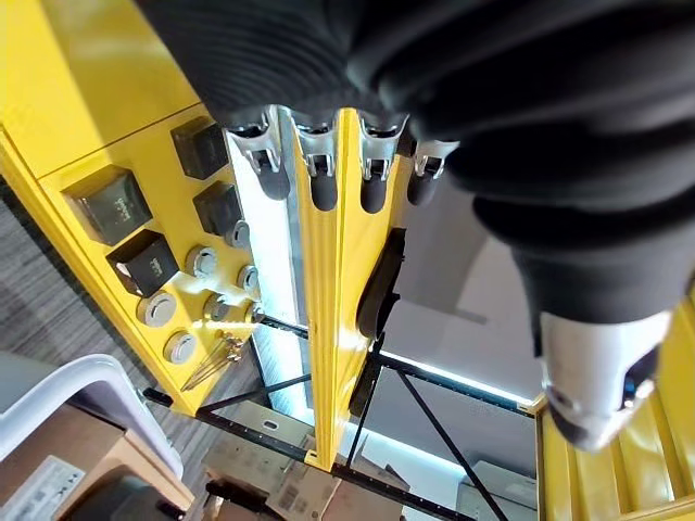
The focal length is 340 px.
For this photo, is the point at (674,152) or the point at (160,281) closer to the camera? the point at (674,152)
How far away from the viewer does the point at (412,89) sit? 0.062 m
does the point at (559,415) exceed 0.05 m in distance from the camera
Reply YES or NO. YES
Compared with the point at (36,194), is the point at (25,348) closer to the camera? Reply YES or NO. NO
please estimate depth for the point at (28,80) 0.444 m
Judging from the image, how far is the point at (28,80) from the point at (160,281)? 0.389 m
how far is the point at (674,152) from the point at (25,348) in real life 1.040 m
